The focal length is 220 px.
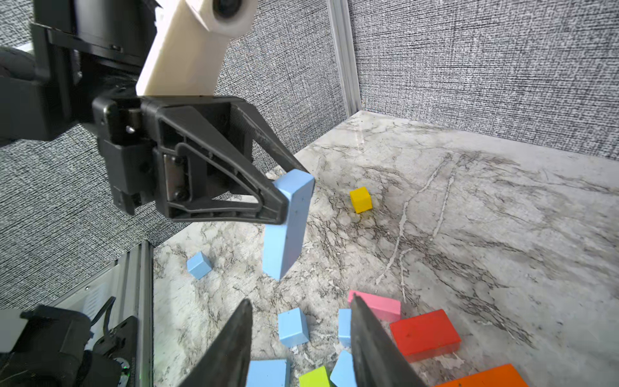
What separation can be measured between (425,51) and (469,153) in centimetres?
25.1

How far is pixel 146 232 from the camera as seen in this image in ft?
1.902

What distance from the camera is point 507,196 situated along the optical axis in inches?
13.46

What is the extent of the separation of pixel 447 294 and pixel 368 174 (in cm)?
26.7

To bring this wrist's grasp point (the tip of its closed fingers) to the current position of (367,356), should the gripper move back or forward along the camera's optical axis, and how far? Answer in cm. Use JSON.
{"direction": "back", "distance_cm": 2.3}

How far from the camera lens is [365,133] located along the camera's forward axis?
0.623 meters

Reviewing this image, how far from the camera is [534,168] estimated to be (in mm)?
362

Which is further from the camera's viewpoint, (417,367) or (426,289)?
(426,289)

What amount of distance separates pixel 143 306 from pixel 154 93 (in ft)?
1.496

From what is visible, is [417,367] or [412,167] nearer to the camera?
[417,367]

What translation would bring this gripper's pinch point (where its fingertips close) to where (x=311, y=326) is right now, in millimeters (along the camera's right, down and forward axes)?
(13, 128, 203)

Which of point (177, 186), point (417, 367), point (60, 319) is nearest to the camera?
point (177, 186)

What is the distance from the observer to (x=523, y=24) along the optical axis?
14.10 inches

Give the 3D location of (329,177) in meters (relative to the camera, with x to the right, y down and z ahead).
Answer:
(0.068, -0.023, 0.532)

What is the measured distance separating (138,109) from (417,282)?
1.129ft

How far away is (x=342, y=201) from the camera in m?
0.455

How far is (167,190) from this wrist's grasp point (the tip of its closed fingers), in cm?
10.0

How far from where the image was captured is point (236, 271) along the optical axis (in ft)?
1.350

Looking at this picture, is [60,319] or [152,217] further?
[152,217]

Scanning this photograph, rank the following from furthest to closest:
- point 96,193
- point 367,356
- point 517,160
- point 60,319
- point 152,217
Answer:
point 152,217, point 96,193, point 517,160, point 60,319, point 367,356

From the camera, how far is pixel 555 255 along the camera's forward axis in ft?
0.872

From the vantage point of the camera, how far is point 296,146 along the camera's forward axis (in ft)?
2.451

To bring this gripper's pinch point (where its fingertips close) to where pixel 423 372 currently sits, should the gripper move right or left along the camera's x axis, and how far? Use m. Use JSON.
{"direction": "right", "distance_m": 0.128}

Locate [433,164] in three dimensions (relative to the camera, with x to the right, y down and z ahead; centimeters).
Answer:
(27.2, -4.3, 44.4)

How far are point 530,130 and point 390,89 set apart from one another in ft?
1.078

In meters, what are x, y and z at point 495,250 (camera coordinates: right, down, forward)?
(0.263, 0.079, 0.292)

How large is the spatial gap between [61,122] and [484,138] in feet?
2.052
